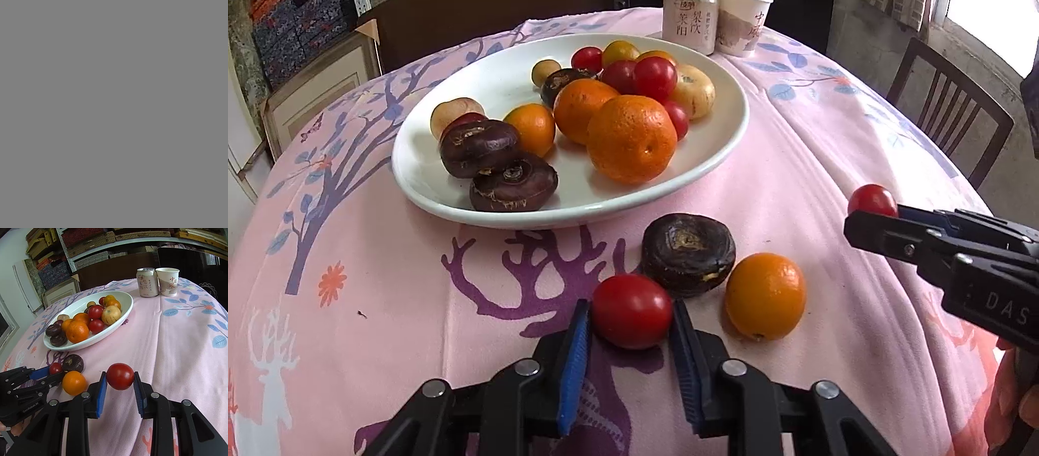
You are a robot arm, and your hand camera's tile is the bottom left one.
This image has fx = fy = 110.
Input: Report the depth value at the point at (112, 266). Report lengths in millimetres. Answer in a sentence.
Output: The point at (112, 266) has a depth from the camera of 895 mm.
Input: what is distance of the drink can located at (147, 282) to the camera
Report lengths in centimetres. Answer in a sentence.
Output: Measured from the camera, the drink can located at (147, 282) is 26.9 cm away.
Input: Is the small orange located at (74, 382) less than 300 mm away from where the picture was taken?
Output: yes
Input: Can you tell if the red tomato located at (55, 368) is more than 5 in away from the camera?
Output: yes
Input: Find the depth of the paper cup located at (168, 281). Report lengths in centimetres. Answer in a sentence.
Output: The estimated depth of the paper cup located at (168, 281) from the camera is 24.1 cm.
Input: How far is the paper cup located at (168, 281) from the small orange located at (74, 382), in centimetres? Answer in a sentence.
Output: distance from the paper cup located at (168, 281) to the small orange located at (74, 382) is roughly 32.3 cm
